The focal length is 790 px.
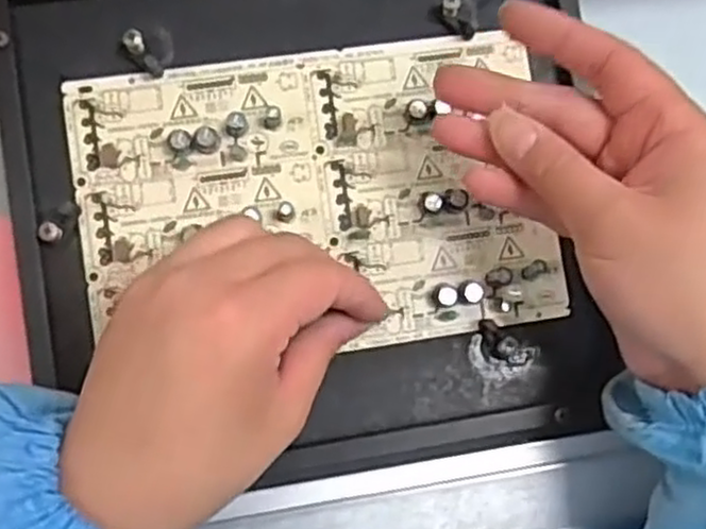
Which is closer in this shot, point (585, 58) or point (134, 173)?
point (585, 58)

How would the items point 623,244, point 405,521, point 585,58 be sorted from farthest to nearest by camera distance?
1. point 405,521
2. point 585,58
3. point 623,244

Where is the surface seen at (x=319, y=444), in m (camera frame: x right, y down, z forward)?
(-0.015, 0.079, 0.346)

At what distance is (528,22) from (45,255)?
221 mm

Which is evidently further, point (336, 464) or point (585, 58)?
point (336, 464)

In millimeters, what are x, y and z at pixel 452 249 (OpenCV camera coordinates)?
(45, -7, 355)

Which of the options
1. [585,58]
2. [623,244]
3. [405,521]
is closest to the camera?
[623,244]

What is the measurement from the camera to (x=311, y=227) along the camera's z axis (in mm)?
353

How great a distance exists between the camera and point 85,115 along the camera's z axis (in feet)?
1.157

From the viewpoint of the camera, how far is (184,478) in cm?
27.1

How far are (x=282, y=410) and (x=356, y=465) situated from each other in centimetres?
6.8

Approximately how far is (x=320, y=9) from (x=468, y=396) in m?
0.188

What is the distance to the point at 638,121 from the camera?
278 mm

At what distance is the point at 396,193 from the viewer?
1.166 ft

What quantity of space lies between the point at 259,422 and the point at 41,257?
129 millimetres

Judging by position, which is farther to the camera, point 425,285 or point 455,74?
point 425,285

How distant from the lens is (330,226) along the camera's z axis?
353 mm

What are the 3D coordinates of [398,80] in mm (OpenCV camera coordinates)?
(21, -85, 360)

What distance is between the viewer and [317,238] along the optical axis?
13.90 inches

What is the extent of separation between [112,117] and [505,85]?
0.568 feet

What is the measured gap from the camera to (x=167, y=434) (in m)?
0.265

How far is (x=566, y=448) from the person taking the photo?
13.49 inches
